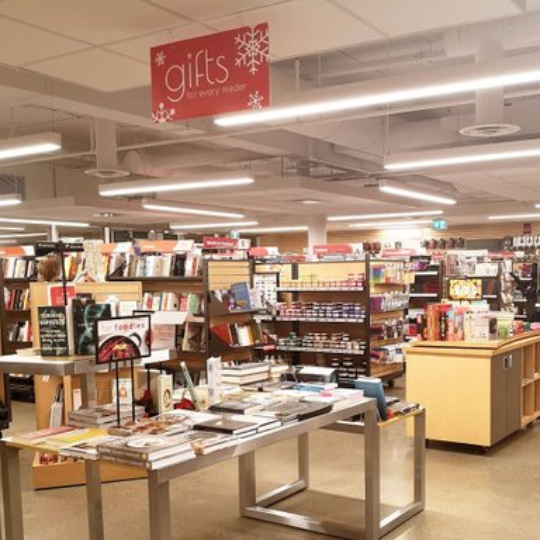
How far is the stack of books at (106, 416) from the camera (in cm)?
319.1
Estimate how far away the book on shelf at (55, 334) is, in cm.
308.8
